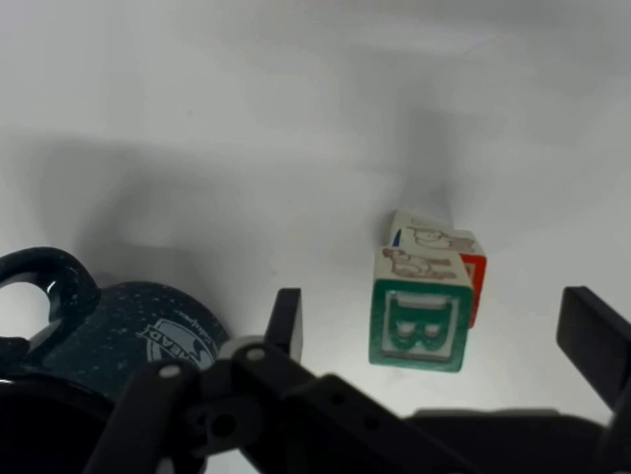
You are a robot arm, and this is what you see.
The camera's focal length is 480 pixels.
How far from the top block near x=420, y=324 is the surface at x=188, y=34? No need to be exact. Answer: Approximately 16 cm
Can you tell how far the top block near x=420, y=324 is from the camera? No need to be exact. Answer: Approximately 15 cm
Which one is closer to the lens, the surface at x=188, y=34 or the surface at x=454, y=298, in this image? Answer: The surface at x=454, y=298
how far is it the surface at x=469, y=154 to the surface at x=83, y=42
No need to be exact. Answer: Approximately 18 cm
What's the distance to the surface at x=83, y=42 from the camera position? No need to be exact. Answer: Approximately 22 cm
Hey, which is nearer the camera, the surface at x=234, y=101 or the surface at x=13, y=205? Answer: The surface at x=234, y=101
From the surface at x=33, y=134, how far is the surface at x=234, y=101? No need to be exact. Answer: Approximately 10 cm
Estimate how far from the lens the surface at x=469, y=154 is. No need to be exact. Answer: Approximately 21 cm
